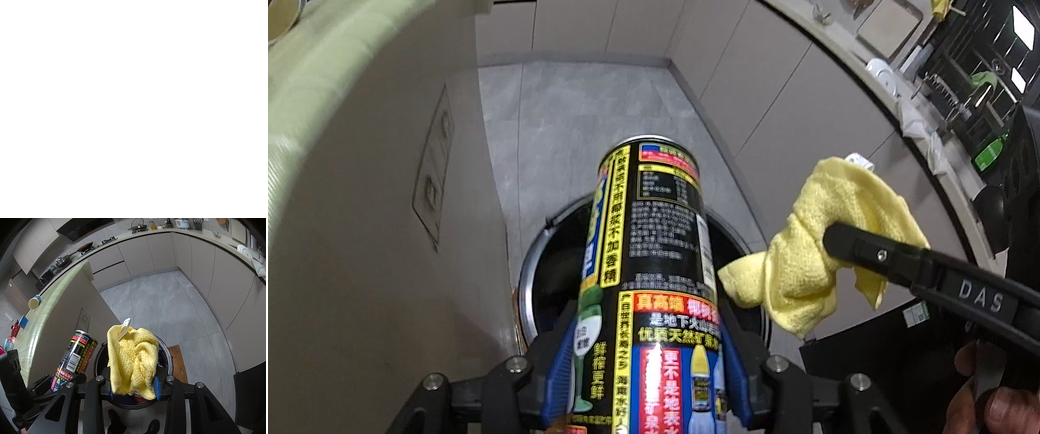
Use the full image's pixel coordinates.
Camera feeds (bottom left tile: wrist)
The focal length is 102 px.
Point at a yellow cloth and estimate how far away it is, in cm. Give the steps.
Location: (133, 361)
Edges: (108, 358), (158, 359)
Apparent size = sqrt((158 - 108)^2 + (359 - 358)^2) = 50 px
Physical size ≈ 4.5 cm
Distance from the camera = focal length * physical size / apparent size = 102 * 4.5 / 50 = 9.2 cm
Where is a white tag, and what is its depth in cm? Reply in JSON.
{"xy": [125, 325], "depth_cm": 10.5}
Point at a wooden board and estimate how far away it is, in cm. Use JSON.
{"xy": [178, 364], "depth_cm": 43.8}
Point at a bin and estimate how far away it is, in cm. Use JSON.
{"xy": [167, 351], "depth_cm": 25.6}
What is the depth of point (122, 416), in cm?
71.2
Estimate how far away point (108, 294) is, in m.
1.690
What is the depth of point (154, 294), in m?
1.334
